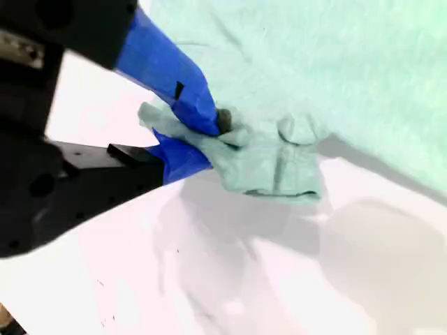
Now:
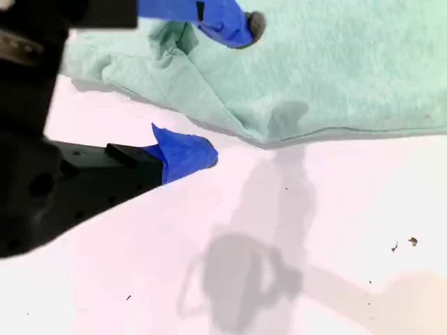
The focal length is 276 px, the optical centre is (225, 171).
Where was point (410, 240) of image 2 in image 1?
out of view
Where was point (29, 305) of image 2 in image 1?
[96, 269]
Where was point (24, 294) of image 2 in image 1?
[85, 252]
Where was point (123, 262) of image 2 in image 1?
[327, 282]
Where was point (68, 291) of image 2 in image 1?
[176, 279]
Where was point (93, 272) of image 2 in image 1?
[238, 271]
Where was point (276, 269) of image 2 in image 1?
out of view
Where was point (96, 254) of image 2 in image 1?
[245, 243]
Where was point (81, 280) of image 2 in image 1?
[205, 272]
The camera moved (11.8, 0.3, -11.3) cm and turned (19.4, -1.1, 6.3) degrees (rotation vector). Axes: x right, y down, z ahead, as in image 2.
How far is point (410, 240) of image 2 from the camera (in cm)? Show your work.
Same point in image 1: out of view, so can't triangulate
Depth by eye ≈ 9.9 cm
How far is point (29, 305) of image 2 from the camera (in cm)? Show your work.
Same point in image 1: (96, 269)
Lens distortion: small
With the camera's turn undone = (96, 269) rotated by (-19.4, 1.1, -6.3) degrees = (94, 410)
Shift in y = 410 - 305 = 105 px
Pixels from centre = 410 - 171 = 239 px
Depth = (focal length * move down - pixels from centre * move ahead) / shift = (276 * 0.3 - 239 * (-11.3)) / 105 = (82.8 - (-2700.7)) / 105 = 2783.5 / 105 = 26.5 cm
